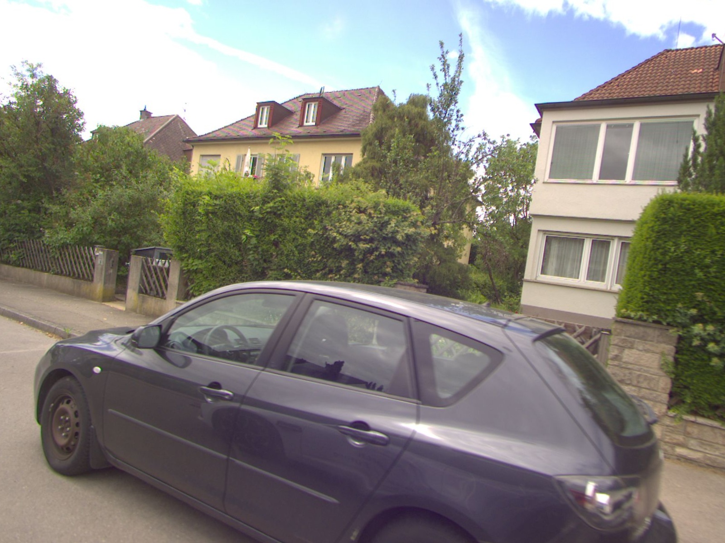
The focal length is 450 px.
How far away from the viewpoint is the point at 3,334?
697cm

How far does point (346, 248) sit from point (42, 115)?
35.0 feet

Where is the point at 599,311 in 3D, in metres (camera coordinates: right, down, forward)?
(6.43, 1.06, 11.81)

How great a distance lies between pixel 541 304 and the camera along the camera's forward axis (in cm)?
1265

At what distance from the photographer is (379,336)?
302 cm

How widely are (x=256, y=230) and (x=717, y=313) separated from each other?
631 centimetres

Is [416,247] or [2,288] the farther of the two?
[2,288]

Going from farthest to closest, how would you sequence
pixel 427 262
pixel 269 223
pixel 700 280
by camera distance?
pixel 427 262 > pixel 269 223 > pixel 700 280

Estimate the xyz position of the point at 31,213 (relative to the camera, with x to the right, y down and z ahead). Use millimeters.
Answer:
(-9372, -1565, 13241)

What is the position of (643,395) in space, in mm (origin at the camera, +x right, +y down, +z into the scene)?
(2889, 1226, 4424)

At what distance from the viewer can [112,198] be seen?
38.5 feet

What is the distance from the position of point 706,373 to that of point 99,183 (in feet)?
46.2

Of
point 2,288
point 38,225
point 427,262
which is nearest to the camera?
point 427,262

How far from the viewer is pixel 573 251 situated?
1258 cm

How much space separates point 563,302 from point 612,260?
166 centimetres

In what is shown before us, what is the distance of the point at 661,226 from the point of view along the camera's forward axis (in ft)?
14.3

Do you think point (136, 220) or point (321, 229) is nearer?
point (321, 229)

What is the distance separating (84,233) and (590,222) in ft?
42.9

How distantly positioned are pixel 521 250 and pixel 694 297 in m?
23.0

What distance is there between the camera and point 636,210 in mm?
11382

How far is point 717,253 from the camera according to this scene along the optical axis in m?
4.09

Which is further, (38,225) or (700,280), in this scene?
(38,225)

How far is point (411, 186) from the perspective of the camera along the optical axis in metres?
12.3
